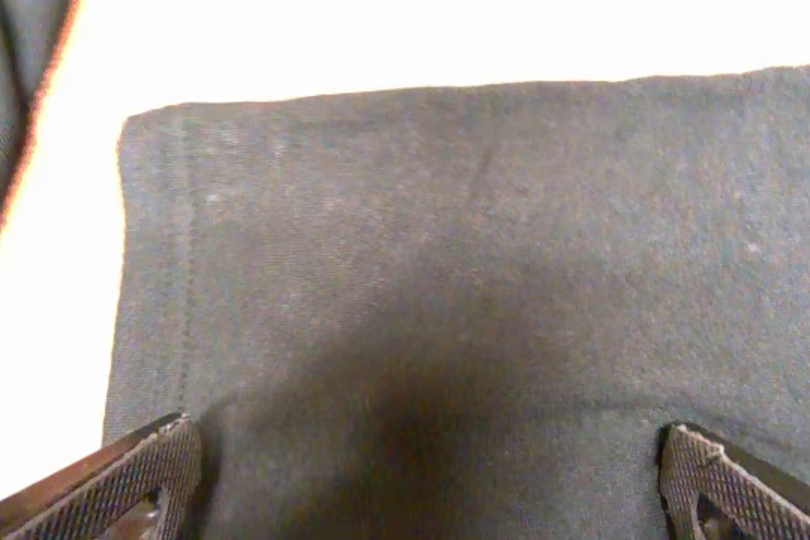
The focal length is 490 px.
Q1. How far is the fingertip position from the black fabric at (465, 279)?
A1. 4.0 cm.

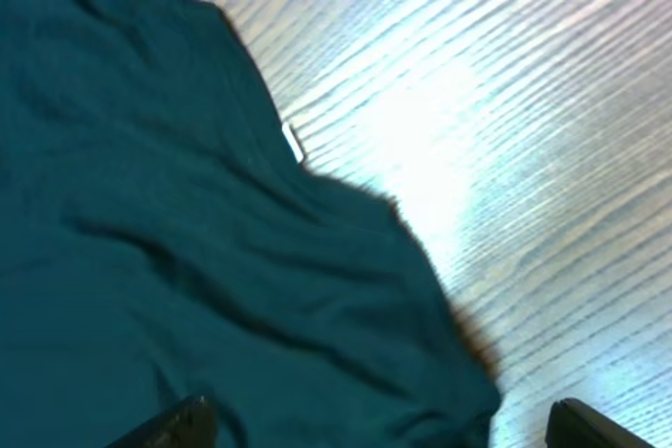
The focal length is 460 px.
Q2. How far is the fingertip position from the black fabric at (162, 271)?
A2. 29.0 cm.

